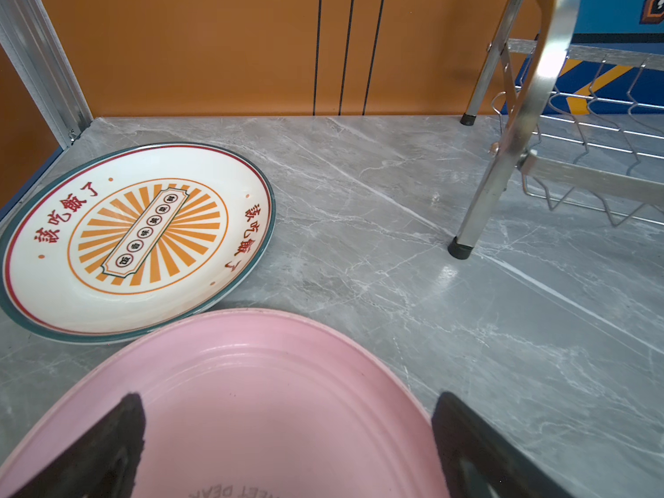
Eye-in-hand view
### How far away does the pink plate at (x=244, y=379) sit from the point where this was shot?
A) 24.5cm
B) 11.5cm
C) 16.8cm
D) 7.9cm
C

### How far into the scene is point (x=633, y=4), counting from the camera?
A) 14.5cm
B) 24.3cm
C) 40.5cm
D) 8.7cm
C

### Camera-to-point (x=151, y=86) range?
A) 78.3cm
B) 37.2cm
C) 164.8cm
B

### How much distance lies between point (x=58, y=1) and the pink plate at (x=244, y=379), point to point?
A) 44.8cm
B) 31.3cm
A

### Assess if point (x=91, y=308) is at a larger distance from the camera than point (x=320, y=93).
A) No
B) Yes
A

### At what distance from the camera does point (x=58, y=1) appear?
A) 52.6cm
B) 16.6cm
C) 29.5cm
C

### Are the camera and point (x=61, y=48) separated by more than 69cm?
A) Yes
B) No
B

